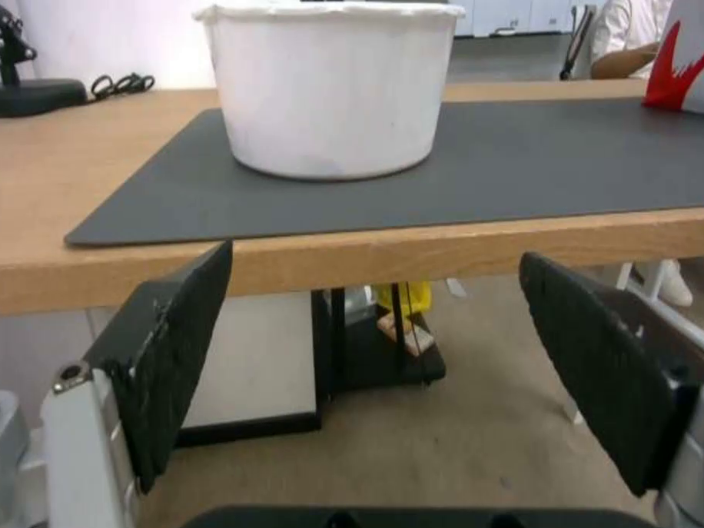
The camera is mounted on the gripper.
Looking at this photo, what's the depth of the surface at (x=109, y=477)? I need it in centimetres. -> 6.0 centimetres
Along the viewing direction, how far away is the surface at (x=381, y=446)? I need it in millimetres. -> 1101 millimetres
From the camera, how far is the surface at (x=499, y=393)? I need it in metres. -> 1.255 metres
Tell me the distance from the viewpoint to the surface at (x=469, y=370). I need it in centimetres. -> 134.0 centimetres
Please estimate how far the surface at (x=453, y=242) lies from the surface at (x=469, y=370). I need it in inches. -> 47.0 inches
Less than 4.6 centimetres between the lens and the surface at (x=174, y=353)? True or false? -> False
